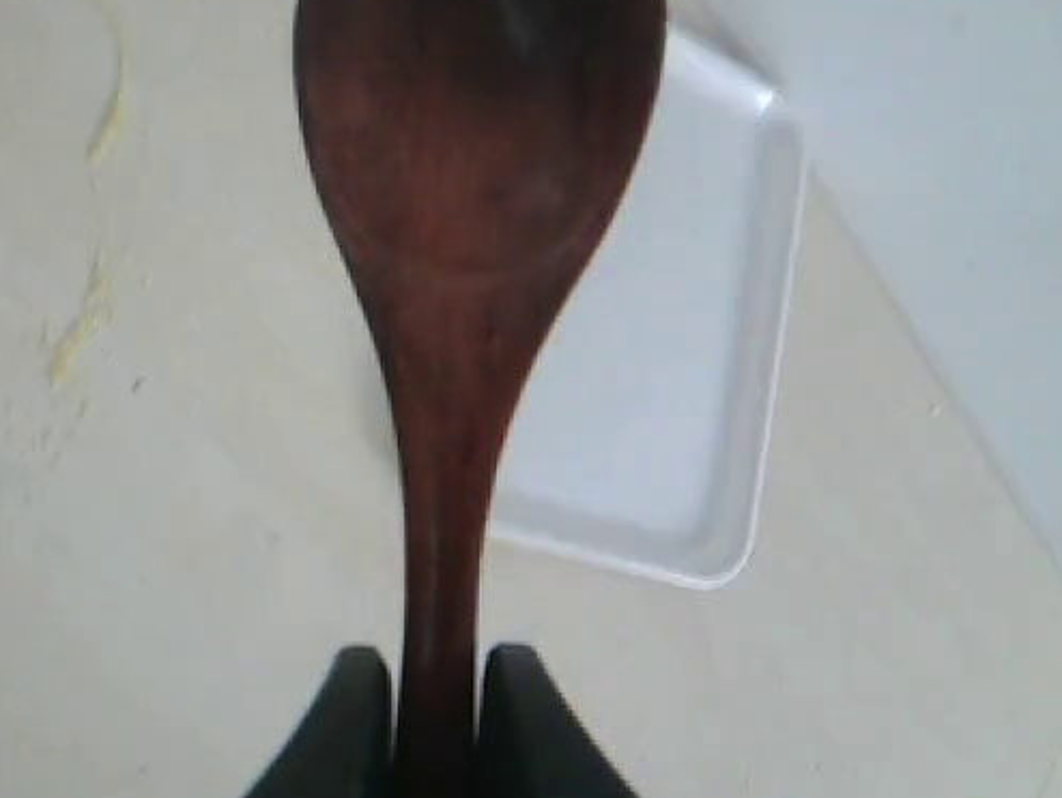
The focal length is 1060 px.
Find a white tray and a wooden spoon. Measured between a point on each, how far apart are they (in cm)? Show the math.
White tray: pixel (633, 463), depth: about 48.7 cm
Wooden spoon: pixel (476, 100), depth: about 10.4 cm
Difference across the image: about 9.6 cm
Depth difference = 48.7 - 10.4 = 38.3 cm
Straight-line distance = sqrt(difference across the image^2 + depth difference^2) = sqrt(9.6^2 + 38.3^2) = 39.5 cm
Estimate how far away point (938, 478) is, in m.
0.619
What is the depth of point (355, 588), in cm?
41.0
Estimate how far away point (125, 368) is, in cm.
36.4
